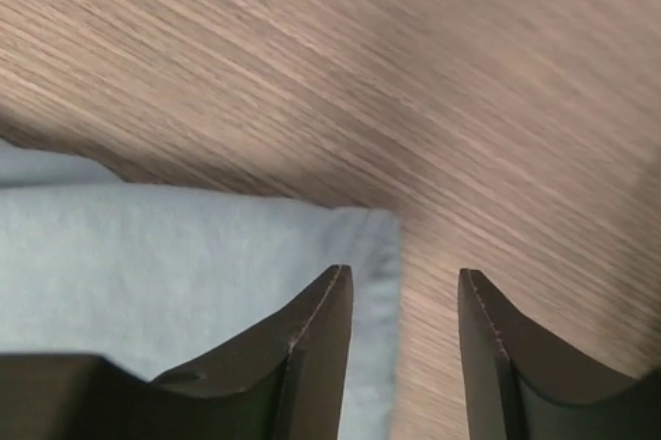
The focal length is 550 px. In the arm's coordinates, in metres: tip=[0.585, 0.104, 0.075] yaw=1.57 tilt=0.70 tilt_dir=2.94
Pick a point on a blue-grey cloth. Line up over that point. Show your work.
Blue-grey cloth: pixel (139, 274)
Going straight down, the gripper lands at: (381, 234)
Gap right in the image ≈ -0.085 m
Gap up in the image ≈ -0.013 m
Image right, in the arm's axes = (cos(yaw), sin(yaw)) = (cos(1.57), sin(1.57)) = (0.001, 1.000)
Image up, in the arm's axes = (-sin(yaw), cos(yaw)) = (-1.000, 0.001)
Move = gap right × image right + gap up × image up = -0.085 × (0.001, 1.000) + (-0.013) × (-1.000, 0.001) = (0.013, -0.085) m
Target = tip + move = (0.585, 0.104) + (0.013, -0.085) = (0.598, 0.019) m
Length of the move = √(0.013² + (-0.085)²) = 0.086 m
Lined up to begin with (within 0.02 m)? 0.086 ≥ 0.02, so no
